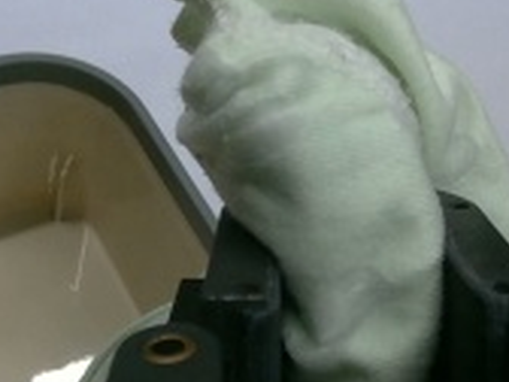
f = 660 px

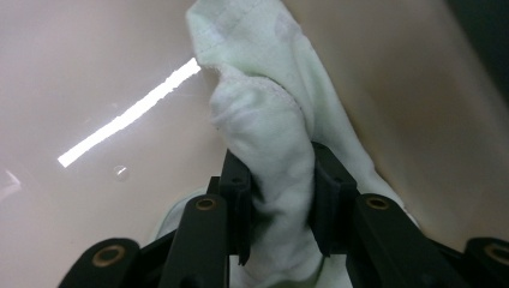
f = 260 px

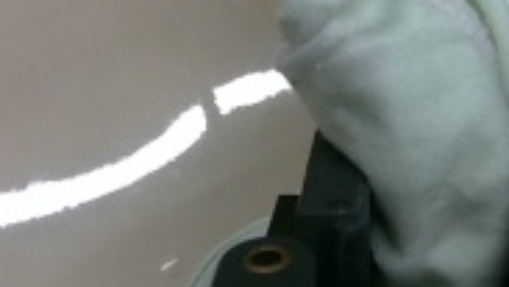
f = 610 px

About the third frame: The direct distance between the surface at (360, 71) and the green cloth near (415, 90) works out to 0.008 m.
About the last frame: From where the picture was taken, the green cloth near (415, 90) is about 0.083 m away.
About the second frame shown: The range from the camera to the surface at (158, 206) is 0.139 m.
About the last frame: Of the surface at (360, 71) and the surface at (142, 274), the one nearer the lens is the surface at (360, 71).
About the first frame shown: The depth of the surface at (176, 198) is 0.235 m.
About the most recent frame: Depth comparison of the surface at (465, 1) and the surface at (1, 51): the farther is the surface at (1, 51).
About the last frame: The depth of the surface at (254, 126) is 0.229 m.
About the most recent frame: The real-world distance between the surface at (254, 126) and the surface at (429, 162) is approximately 0.148 m.
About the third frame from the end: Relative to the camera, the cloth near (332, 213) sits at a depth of 0.085 m.
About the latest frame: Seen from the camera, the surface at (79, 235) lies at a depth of 0.221 m.
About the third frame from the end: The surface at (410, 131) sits 0.090 m from the camera.
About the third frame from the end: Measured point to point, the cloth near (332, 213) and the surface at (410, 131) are 0.017 m apart.
